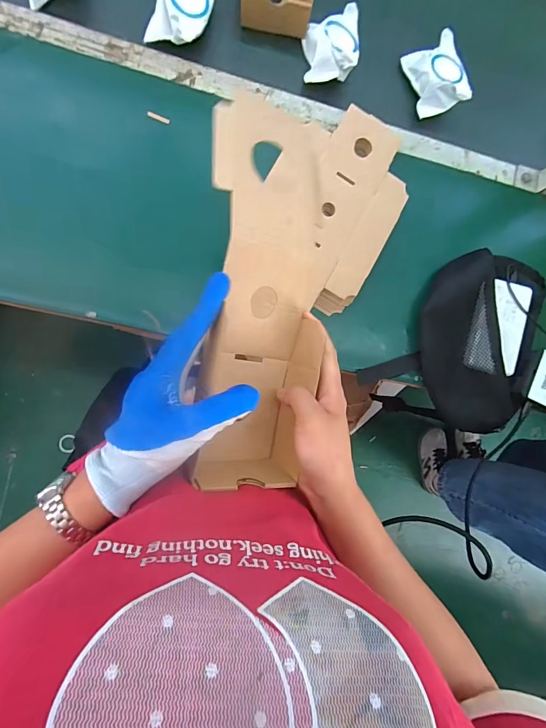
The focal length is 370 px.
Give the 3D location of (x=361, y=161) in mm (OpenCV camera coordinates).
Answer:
(129, -296, 542)

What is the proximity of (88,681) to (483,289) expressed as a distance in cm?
62.2

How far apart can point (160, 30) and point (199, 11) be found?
59 millimetres

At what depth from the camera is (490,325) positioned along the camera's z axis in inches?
21.97

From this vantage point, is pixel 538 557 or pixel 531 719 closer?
pixel 531 719

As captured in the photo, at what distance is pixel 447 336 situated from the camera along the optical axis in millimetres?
542

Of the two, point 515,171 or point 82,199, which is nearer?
point 82,199

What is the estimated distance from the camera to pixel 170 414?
0.28m

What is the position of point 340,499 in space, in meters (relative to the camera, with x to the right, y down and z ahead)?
(0.057, 0.115, 0.314)

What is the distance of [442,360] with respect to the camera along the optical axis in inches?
21.19

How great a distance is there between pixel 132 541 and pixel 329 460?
0.16 metres

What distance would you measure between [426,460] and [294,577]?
1.28 metres

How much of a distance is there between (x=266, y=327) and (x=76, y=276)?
11.99 inches

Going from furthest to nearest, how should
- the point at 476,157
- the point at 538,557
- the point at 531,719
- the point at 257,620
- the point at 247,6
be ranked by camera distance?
the point at 538,557 → the point at 476,157 → the point at 247,6 → the point at 531,719 → the point at 257,620

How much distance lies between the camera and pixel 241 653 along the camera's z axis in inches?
6.99

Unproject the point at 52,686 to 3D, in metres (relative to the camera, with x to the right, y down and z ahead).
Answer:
(-0.091, 0.134, 0.153)

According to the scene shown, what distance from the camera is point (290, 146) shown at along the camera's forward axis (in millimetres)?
372

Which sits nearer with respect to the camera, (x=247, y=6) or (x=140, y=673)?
(x=140, y=673)

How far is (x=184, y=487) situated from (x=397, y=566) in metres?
0.20

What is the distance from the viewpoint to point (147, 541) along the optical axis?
0.787 feet

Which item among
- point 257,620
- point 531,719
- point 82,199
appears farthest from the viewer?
point 82,199

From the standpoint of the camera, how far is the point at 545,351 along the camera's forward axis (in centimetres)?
56.4

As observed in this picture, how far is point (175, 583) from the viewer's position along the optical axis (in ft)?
0.67
